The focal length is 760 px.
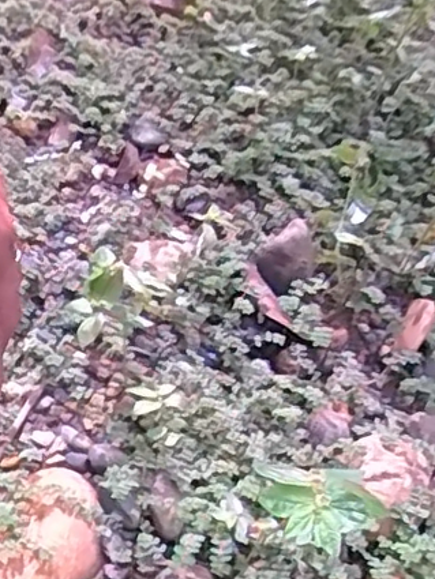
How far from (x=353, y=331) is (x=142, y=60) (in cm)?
37.4

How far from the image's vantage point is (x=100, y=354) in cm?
61.7

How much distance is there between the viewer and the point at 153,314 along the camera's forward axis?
24.95 inches

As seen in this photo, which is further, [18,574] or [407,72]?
[407,72]

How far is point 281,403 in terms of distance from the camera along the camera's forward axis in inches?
23.02

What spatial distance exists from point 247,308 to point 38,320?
17.3cm

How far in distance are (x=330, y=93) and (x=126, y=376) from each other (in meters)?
0.36

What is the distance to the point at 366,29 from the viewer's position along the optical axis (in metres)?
0.85

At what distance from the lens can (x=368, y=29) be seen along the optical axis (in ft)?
2.78

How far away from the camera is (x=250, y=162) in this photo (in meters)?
0.74

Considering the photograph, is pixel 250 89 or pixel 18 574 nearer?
pixel 18 574

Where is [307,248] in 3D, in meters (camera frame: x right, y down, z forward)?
(0.076, -0.033, 0.679)

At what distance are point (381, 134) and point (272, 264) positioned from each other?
0.597 ft

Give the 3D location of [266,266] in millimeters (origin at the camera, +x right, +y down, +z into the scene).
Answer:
(41, -18, 680)

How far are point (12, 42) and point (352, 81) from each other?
1.168 ft

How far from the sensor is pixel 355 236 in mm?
677

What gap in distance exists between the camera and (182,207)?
2.390ft

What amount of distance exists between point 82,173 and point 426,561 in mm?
463

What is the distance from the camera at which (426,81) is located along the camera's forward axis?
2.621ft

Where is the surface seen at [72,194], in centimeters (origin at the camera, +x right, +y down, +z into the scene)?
(-13.7, -8.9, 72.8)
